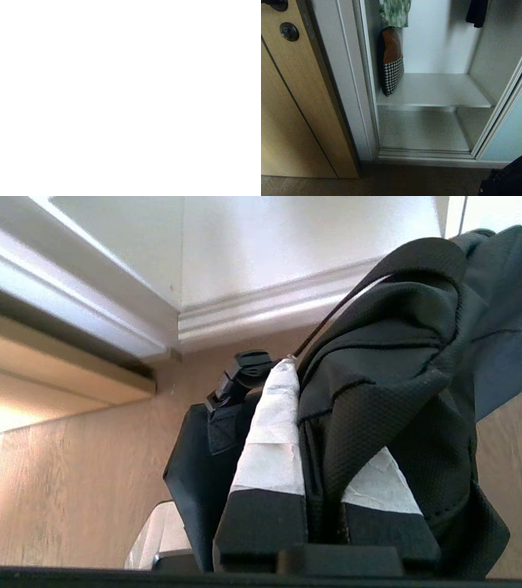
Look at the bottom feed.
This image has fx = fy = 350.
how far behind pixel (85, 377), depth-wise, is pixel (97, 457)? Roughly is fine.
With pixel (85, 377) set to zero depth, pixel (97, 457) sits at 25 centimetres.
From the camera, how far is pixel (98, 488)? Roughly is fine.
The camera sees pixel (98, 488) at a depth of 110 centimetres.
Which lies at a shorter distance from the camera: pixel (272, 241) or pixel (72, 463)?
For pixel (272, 241) versus pixel (72, 463), closer to the camera is pixel (272, 241).
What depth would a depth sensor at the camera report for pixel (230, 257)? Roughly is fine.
Pixel (230, 257) has a depth from the camera of 104 centimetres.
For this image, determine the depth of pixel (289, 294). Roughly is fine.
The z-distance from the camera to pixel (289, 294) is 94 centimetres.
